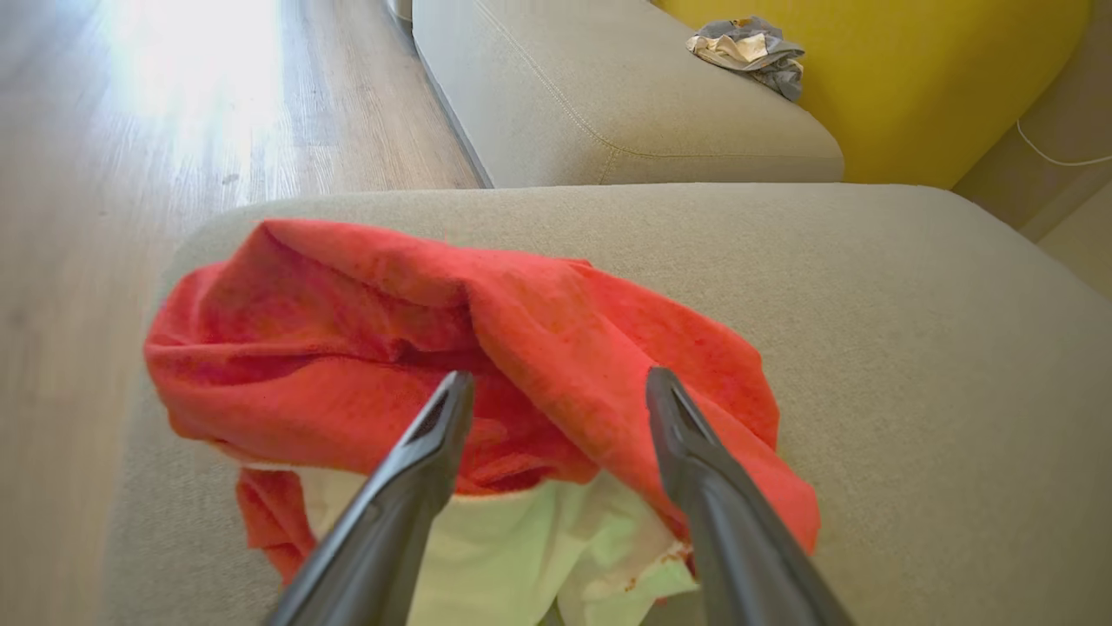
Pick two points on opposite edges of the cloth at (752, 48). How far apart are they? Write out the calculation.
Real size ≈ 18.7 cm
Endpoints: (705, 26), (801, 71)
Size in the image = √((801 − 705)² + (71 − 26)²) = 106 px
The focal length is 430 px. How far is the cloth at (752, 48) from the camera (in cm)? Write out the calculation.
Distance from the camera = focal length × real size ÷ size in the image = 430 × 18.7 ÷ 106 = 75.9 cm
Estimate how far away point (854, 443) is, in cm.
27.0
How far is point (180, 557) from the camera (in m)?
0.180
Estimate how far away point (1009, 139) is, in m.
0.769
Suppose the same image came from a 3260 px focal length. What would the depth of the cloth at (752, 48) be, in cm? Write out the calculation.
Distance from the camera = focal length × real size ÷ size in the image = 3260 × 18.7 ÷ 106 = 575.1 cm
